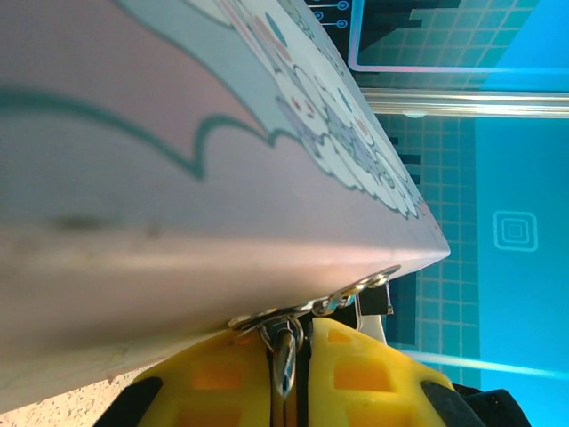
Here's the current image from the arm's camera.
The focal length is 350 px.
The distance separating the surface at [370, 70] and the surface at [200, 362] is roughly 69.7 cm.
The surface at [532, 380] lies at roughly 58.1 cm from the camera.
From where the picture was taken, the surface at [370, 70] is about 66.7 cm away.
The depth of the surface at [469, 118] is 70.7 cm.
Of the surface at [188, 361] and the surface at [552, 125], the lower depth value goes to the surface at [188, 361].
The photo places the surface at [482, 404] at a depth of 21.3 cm.
